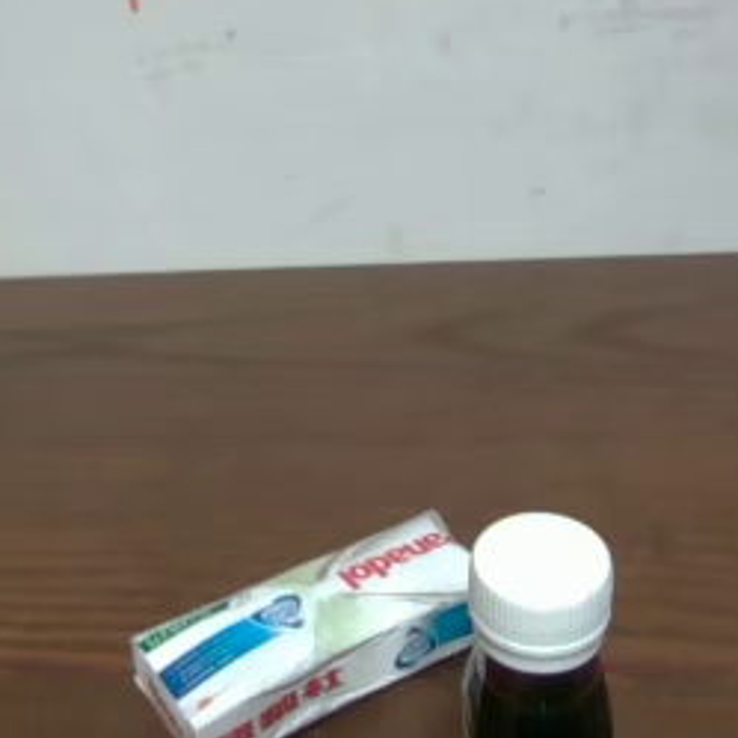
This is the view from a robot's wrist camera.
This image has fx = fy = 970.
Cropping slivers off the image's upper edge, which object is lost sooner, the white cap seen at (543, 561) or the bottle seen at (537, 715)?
the white cap
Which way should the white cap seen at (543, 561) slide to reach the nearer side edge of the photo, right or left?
right
